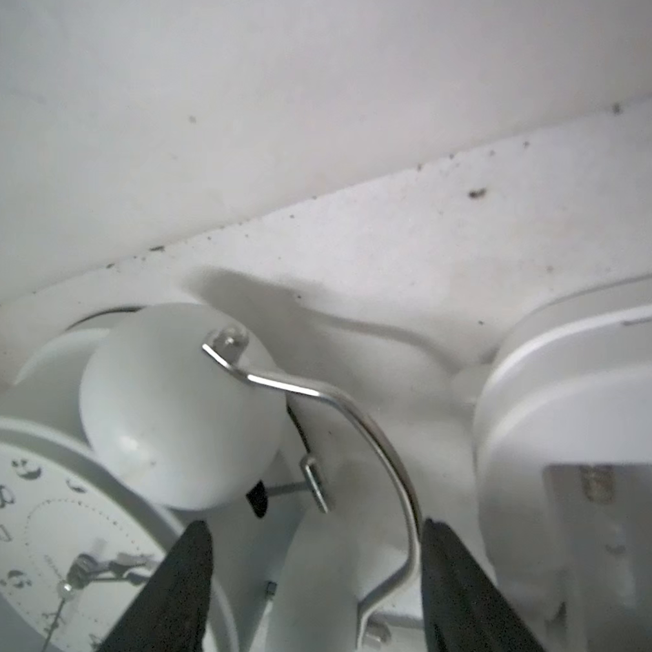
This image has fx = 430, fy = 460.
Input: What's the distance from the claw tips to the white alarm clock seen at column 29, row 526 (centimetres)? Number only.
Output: 9.6
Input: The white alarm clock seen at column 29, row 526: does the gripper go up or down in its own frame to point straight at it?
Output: down
